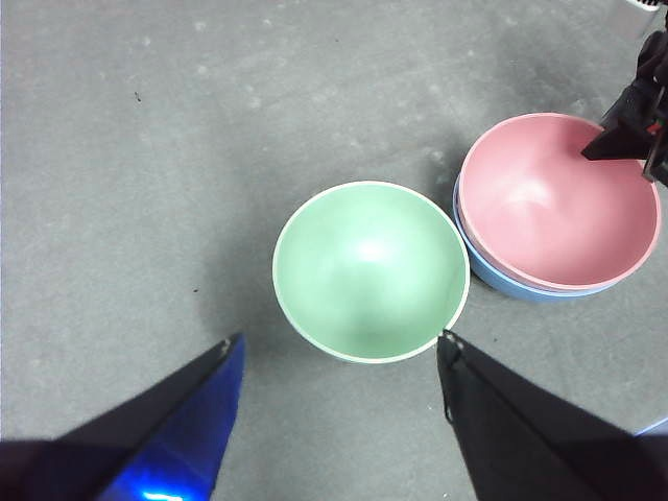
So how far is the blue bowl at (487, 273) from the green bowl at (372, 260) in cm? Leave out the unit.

10.6

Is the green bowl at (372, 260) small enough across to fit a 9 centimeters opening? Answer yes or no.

No.

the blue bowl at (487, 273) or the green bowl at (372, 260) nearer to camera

blue bowl

